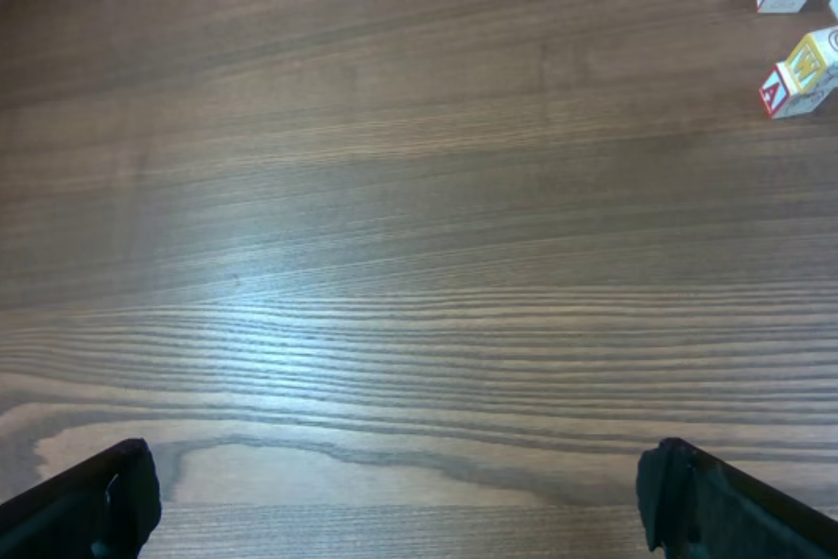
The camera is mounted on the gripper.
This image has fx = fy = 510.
(1) in my own camera frame should I move up or down so I'm pointing straight at the pale wooden cube at 786,103
Tell me briefly.
Solution: The gripper should go up.
(2) How much do the fingers need to go left or right to get in line with the pale wooden cube at 786,103? Tell me briefly.
Solution: Something like 276 millimeters right.
(3) How much more must the gripper move forward for its fingers to be level with the pale wooden cube at 786,103? Tell me briefly.
Solution: About 320 millimeters.
